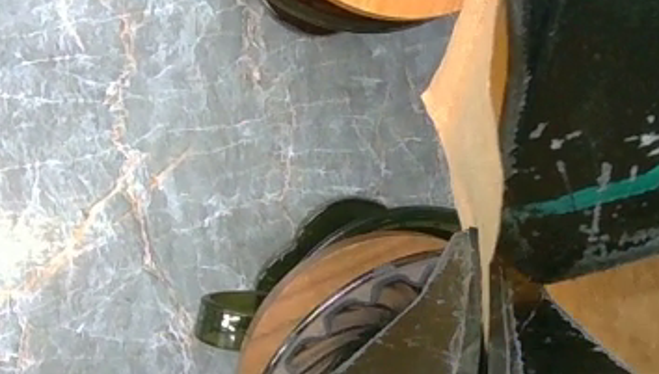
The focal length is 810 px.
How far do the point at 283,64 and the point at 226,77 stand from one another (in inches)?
0.93

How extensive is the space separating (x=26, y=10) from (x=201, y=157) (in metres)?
0.083

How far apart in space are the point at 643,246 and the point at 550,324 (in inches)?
0.59

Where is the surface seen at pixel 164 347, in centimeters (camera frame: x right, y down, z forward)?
(-6.3, 6.4, 34.7)

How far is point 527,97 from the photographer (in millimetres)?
94

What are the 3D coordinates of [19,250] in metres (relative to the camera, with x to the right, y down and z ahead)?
(-0.114, 0.023, 0.334)

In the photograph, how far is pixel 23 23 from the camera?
1.069ft

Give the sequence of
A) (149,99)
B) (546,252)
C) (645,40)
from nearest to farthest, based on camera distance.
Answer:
1. (645,40)
2. (546,252)
3. (149,99)

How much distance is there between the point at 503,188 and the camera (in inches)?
4.07

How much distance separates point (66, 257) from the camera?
337 millimetres

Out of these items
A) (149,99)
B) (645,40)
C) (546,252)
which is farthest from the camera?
(149,99)

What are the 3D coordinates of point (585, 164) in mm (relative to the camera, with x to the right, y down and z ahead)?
(30, -3, 92)

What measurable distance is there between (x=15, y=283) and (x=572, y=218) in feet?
0.922

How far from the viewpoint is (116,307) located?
342mm

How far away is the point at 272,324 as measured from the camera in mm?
253

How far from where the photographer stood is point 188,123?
1.113ft

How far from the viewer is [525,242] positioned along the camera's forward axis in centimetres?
10.5

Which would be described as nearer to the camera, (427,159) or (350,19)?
(350,19)

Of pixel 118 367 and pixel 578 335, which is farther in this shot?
pixel 118 367

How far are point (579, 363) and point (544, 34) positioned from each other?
3.6 cm

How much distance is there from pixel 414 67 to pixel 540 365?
279mm

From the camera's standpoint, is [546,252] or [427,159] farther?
[427,159]

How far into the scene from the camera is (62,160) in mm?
333
